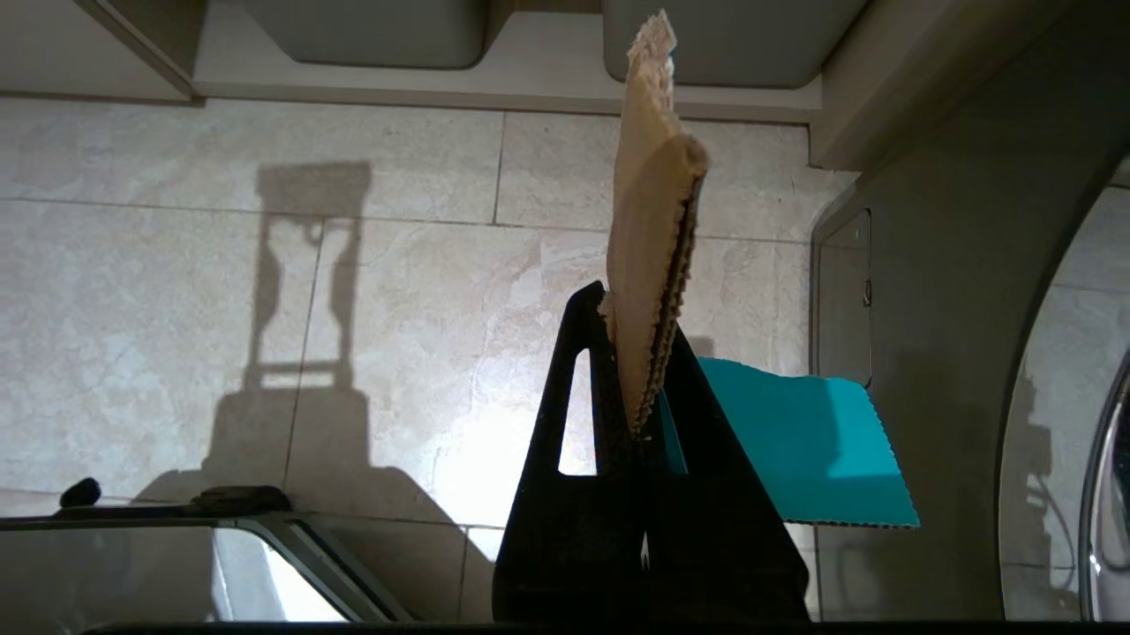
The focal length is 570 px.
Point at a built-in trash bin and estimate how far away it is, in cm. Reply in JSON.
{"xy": [425, 33], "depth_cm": 57.8}
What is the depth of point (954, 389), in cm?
35.9
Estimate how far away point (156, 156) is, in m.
0.680
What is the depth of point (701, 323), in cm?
62.8
